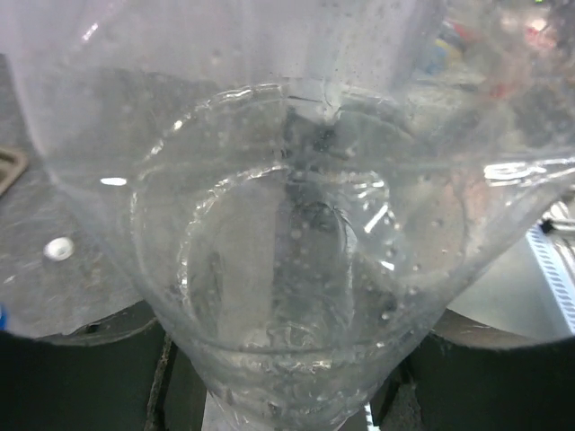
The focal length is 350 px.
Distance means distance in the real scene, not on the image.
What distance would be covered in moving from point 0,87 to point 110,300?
1.686 feet

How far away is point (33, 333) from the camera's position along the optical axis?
1.415ft

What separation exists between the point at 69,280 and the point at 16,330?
7.9cm

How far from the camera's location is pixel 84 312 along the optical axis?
1.483ft

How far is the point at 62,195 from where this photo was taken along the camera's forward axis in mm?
547

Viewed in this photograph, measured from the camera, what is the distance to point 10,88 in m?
0.664

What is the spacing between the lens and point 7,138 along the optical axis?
1.950 feet

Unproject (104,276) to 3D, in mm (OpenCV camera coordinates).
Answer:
(-261, 81, 484)

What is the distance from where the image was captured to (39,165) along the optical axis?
573mm

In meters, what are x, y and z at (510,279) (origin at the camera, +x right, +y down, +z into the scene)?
(0.365, 0.104, 0.583)

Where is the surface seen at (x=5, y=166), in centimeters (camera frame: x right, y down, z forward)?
(-46.0, -8.2, 55.8)

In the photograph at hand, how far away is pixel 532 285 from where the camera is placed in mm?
585

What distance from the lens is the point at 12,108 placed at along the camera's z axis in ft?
2.087

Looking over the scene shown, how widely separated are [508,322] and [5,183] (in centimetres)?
80.4

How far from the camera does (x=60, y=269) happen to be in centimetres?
47.9
